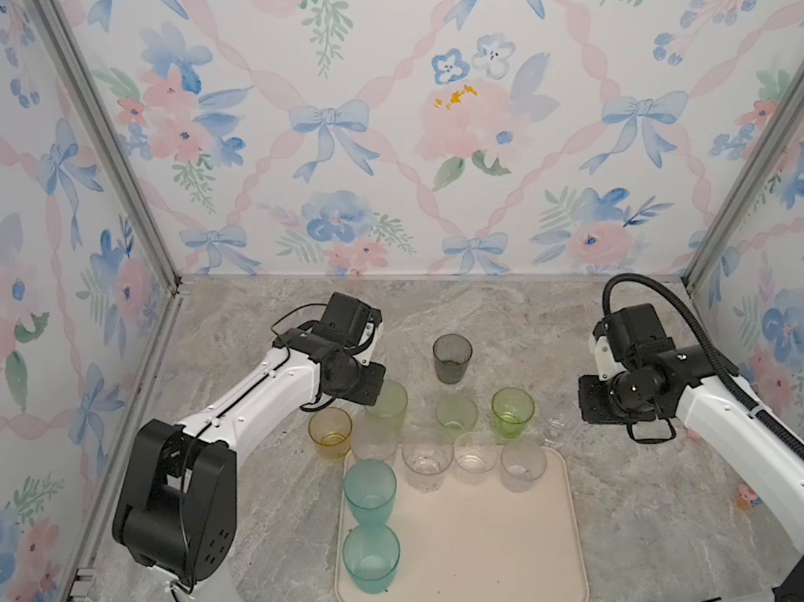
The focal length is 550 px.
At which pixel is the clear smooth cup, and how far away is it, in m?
(426, 456), 0.955 m
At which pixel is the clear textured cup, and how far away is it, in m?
(475, 454), 0.950 m
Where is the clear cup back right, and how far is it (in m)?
(534, 376), 1.084 m
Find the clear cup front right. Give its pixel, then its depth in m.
(561, 424), 0.999 m
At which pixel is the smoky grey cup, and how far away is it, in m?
(451, 352), 1.108 m
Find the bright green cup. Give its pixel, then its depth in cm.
(512, 409), 101.8 cm
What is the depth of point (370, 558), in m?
0.839
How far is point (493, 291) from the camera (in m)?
1.235
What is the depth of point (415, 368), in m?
1.092
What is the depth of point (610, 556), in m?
0.859
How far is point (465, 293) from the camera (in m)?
1.226
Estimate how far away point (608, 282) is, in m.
0.716
